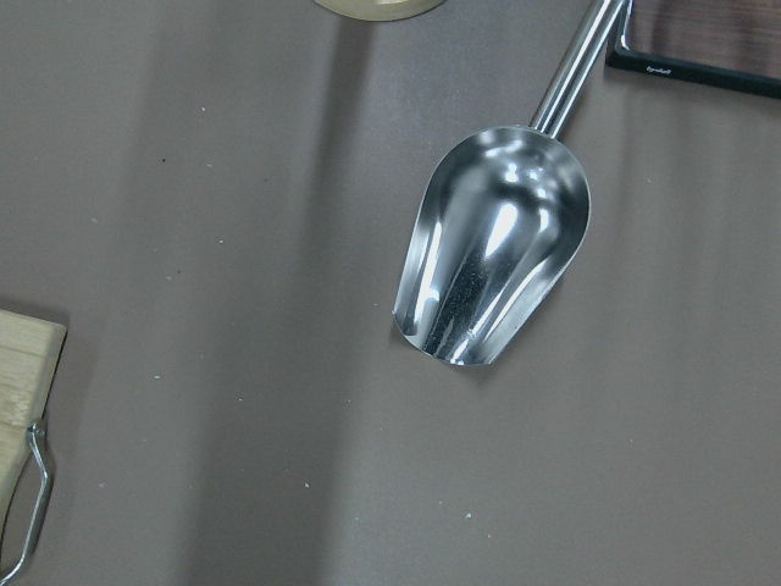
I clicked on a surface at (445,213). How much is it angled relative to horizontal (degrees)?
12°
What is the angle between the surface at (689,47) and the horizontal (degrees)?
1°
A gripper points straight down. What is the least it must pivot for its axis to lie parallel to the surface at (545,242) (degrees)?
74°
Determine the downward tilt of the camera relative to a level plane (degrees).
84°
